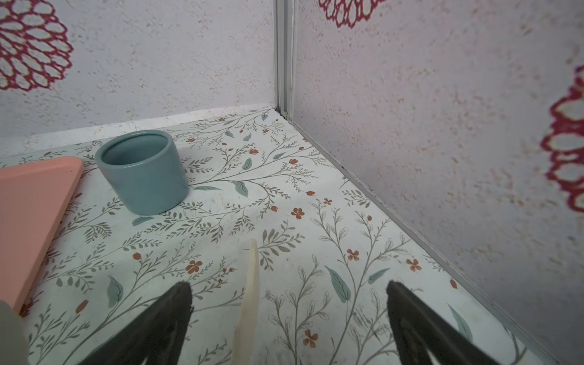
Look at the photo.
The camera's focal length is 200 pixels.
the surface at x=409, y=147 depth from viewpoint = 28.0 centimetres
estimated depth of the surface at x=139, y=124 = 43.8 centimetres
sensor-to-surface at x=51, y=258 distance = 21.0 centimetres
